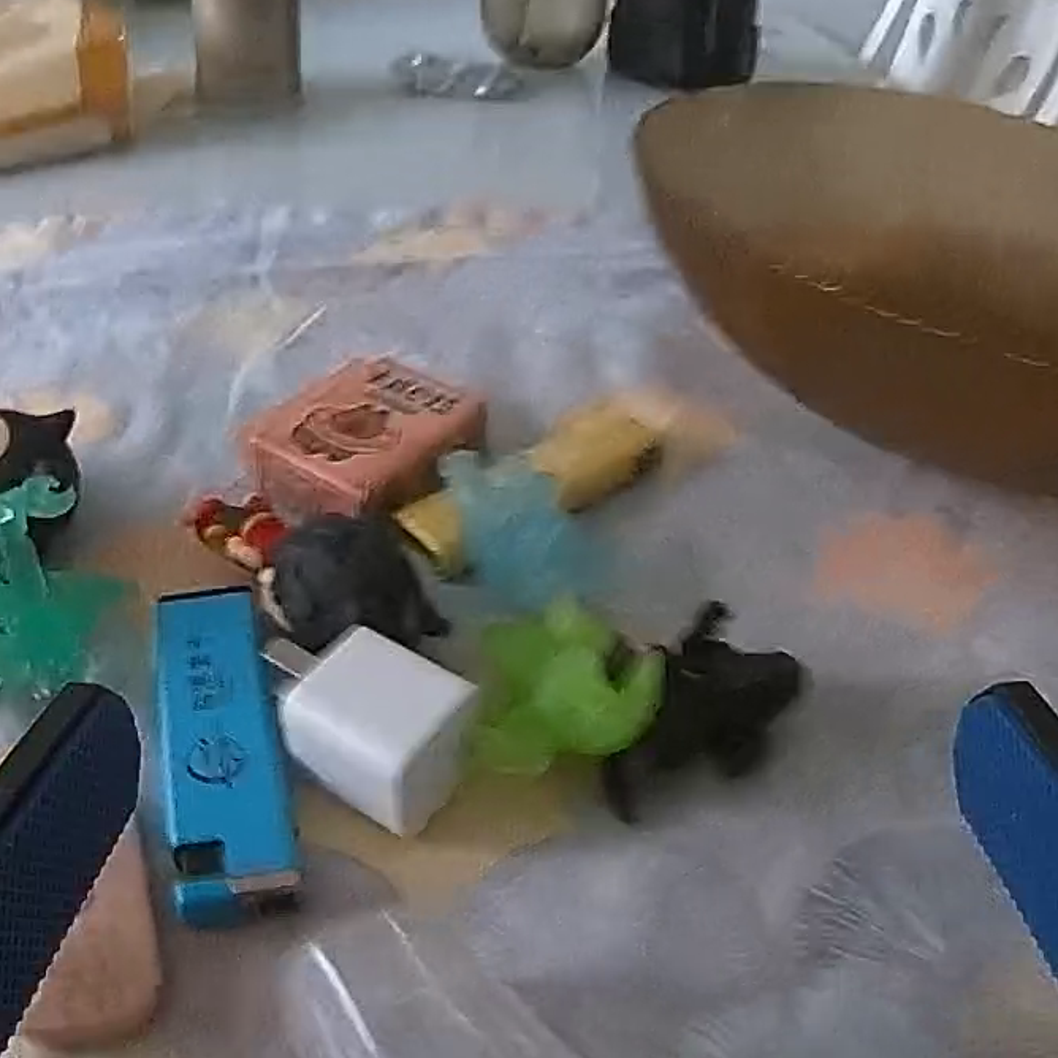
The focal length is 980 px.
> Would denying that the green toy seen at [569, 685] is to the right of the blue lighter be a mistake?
yes
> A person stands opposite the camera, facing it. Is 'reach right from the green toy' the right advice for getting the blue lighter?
yes
